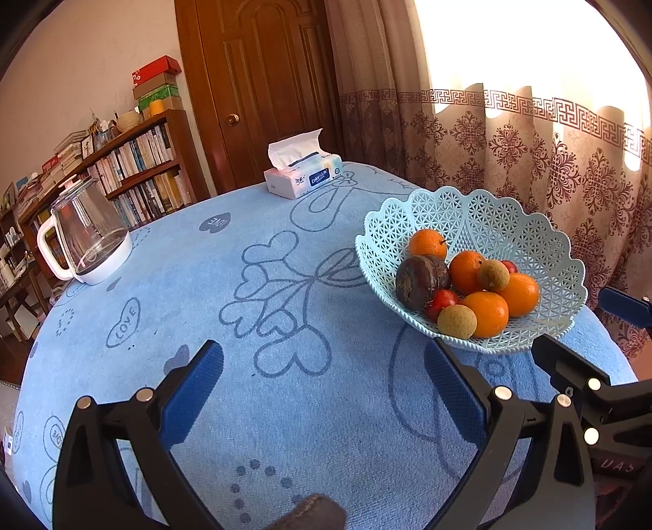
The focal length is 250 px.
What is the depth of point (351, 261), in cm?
26.9
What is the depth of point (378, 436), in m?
0.129
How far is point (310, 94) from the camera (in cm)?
113.8
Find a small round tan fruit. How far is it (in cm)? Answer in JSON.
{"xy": [456, 321], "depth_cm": 14.7}
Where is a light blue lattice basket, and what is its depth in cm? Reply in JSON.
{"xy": [479, 221], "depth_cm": 25.0}
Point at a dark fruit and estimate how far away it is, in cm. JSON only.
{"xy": [415, 274], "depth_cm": 17.3}
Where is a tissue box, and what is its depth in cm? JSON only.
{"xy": [316, 170], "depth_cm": 42.9}
